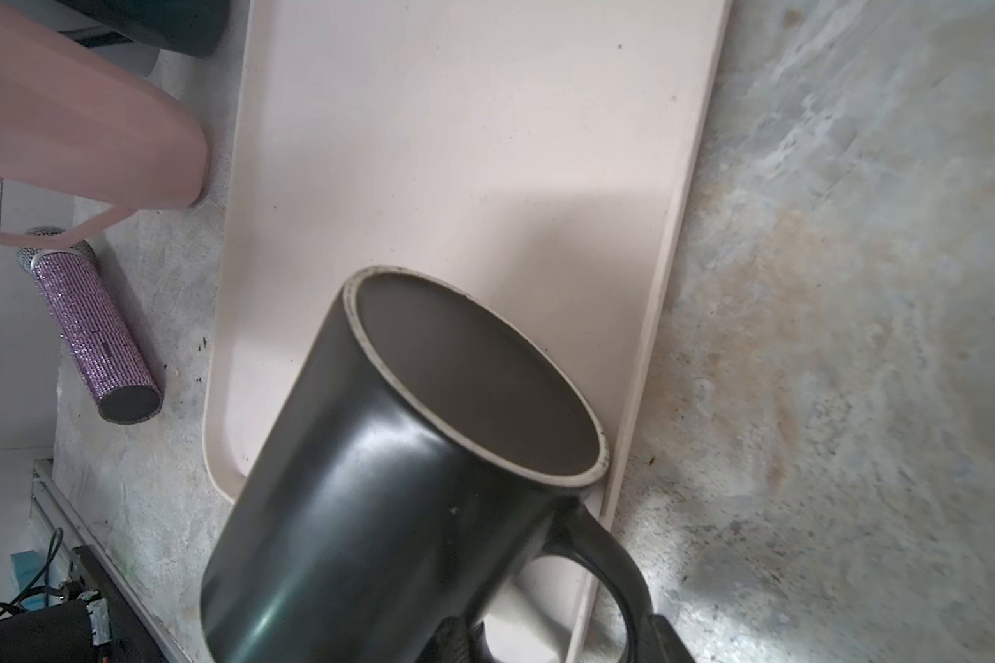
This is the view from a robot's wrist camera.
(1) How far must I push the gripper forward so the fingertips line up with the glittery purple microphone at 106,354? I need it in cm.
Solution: 25.0
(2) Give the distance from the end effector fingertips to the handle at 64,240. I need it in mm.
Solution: 387
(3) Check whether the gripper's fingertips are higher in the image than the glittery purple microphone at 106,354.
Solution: no
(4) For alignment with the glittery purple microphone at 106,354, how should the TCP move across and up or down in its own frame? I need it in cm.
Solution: left 33.5 / down 3.2
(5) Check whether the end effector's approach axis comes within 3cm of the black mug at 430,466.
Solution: no
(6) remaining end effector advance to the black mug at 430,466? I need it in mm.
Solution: 7
